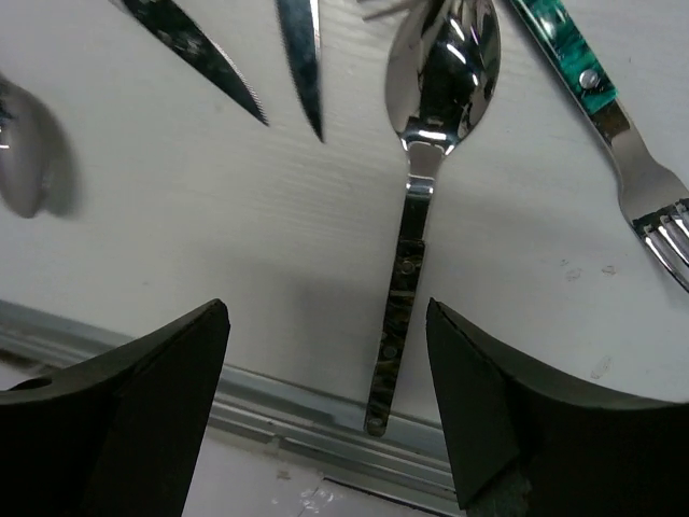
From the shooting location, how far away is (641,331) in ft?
0.637

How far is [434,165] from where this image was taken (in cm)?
18.1

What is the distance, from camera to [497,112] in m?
0.172

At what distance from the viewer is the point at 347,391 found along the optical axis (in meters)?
0.230

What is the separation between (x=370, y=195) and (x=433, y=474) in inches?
6.46

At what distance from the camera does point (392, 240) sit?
197 millimetres

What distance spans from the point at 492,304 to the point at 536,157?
0.069 metres

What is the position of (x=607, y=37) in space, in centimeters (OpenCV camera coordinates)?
(10.0, -8.6, 15.8)

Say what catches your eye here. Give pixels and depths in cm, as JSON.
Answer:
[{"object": "teal-handled fork", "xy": [590, 88], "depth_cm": 15.6}, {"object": "dark-handled spoon", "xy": [407, 269], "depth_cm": 19.4}]

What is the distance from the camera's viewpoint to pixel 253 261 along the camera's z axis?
0.211m

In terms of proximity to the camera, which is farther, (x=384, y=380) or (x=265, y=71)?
(x=384, y=380)

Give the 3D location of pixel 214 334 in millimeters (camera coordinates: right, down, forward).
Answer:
(-42, 22, 136)

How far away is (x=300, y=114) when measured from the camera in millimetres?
184

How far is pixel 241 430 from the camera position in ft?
0.819

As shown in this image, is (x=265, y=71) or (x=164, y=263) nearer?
(x=265, y=71)

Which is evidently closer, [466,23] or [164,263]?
[466,23]

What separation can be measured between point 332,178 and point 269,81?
4.9 centimetres
